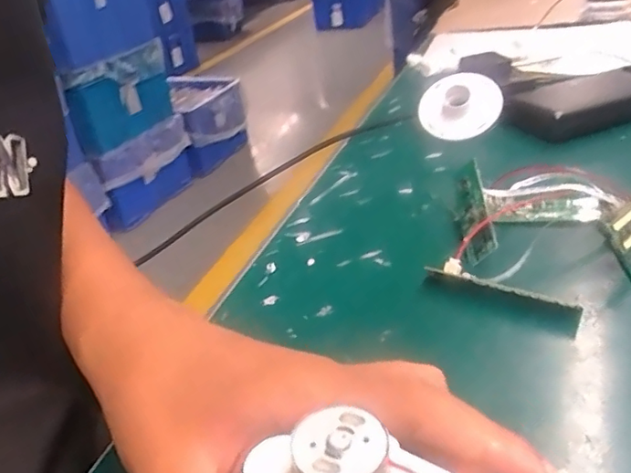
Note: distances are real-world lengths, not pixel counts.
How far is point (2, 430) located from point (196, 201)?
7.177ft

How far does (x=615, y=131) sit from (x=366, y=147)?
0.664 ft

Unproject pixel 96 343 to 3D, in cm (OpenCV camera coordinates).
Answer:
(-8.7, 4.3, 23.3)

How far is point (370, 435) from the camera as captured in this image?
0.461 feet

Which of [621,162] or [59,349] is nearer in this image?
[59,349]

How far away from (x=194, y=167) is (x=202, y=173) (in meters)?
0.04

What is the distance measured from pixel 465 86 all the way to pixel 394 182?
0.393ft

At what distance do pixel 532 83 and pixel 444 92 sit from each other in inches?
3.30

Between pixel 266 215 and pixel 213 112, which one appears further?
pixel 213 112

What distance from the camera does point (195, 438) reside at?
0.618 ft

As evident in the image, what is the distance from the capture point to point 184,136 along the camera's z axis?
7.085 feet

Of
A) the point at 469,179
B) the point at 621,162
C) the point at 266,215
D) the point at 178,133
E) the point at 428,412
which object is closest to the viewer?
the point at 428,412

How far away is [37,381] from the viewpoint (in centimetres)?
25.9

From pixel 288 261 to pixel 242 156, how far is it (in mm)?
2100

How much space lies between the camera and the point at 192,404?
0.637 feet

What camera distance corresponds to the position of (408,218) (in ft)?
1.30

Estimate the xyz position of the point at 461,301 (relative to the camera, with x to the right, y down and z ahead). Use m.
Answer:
(0.081, 0.036, 0.320)

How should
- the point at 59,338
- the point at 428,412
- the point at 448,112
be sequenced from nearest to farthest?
the point at 428,412
the point at 59,338
the point at 448,112

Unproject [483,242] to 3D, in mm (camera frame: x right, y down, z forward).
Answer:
(97, 3, 330)

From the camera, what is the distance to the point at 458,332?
32.0 cm

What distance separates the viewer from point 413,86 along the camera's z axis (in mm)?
691

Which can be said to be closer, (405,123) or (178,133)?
(405,123)

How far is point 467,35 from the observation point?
96.0 centimetres
